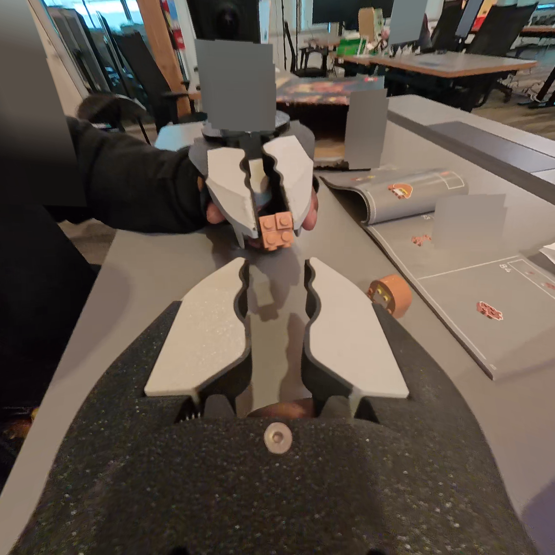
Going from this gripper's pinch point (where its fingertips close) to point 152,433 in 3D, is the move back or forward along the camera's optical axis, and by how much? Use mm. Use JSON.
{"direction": "back", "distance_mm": 91}

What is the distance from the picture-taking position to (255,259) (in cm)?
26.4

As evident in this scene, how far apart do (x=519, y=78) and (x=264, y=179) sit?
6.532 m

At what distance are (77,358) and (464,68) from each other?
105.85 inches

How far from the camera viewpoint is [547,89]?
3174 millimetres

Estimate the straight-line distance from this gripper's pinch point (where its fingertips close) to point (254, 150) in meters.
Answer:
0.104

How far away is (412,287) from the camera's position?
0.733 ft

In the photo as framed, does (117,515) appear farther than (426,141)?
No

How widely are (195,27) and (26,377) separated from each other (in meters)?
0.284

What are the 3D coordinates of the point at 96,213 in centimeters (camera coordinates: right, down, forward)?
(-24.4, -8.7, 31.3)

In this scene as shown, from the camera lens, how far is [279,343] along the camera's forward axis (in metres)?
0.193

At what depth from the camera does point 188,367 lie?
0.222ft

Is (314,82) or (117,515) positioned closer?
(117,515)

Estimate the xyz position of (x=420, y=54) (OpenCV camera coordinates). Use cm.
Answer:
(144.5, -225.6, 235.9)

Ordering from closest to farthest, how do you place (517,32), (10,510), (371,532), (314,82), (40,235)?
(371,532)
(10,510)
(40,235)
(314,82)
(517,32)

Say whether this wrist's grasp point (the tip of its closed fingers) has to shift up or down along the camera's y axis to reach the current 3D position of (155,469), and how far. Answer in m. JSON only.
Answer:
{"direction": "down", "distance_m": 0.046}

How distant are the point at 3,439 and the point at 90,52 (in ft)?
6.060

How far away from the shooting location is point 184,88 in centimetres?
227.6

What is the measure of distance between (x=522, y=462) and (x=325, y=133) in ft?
1.904

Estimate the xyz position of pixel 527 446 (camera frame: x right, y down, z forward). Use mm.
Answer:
(149, 100, 139)

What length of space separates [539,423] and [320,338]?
7.06 inches

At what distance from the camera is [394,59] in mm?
2211

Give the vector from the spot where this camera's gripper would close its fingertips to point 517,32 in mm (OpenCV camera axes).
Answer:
(2006, -2037, 1799)

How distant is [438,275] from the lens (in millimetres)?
227

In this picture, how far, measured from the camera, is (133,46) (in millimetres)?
1638

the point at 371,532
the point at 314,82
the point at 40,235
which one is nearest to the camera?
the point at 371,532

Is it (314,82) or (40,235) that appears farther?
(314,82)
